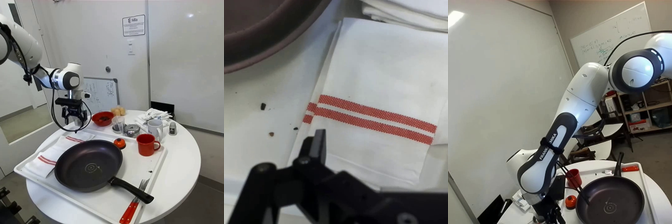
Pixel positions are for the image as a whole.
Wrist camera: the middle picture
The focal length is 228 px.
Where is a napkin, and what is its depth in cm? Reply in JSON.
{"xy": [384, 84], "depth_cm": 25.1}
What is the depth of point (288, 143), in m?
0.26
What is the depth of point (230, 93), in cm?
25.0
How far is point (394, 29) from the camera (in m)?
0.25
